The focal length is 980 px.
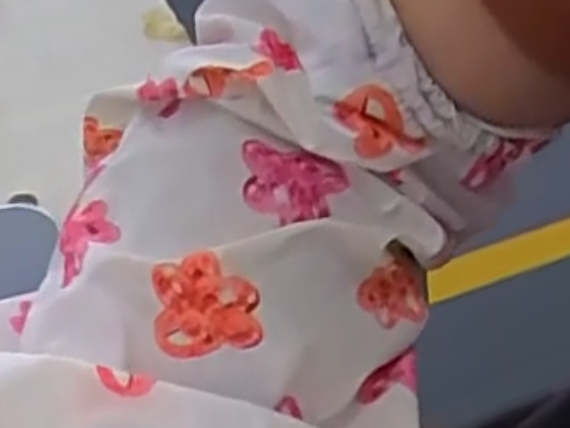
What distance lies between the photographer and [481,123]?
281mm

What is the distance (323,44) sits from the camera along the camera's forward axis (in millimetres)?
265

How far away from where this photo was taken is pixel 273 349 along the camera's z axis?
262 mm

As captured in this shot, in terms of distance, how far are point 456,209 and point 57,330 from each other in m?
0.129

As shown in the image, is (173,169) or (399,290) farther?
(399,290)

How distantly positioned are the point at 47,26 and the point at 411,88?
224 mm

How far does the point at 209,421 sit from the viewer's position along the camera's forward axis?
0.740ft

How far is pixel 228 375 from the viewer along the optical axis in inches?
10.06

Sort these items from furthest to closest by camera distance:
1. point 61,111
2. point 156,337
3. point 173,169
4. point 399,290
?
point 61,111 > point 399,290 > point 173,169 > point 156,337

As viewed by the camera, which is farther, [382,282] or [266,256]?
[382,282]

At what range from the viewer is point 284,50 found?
0.280 metres

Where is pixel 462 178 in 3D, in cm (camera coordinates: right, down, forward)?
(5.3, -1.1, 30.1)

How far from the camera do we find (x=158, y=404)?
22.2cm

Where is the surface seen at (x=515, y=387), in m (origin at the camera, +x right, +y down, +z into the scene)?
(0.118, 0.089, 0.521)

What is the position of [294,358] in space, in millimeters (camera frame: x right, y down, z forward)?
(2, 38, 263)

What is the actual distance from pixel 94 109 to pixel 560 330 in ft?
0.985

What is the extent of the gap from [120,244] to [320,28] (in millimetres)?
79

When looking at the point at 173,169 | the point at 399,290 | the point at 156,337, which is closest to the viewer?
the point at 156,337

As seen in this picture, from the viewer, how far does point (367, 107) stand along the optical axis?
26.5 cm

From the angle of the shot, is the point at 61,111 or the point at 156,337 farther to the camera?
the point at 61,111

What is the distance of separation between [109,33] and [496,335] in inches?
9.85

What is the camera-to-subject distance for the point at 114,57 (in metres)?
0.423
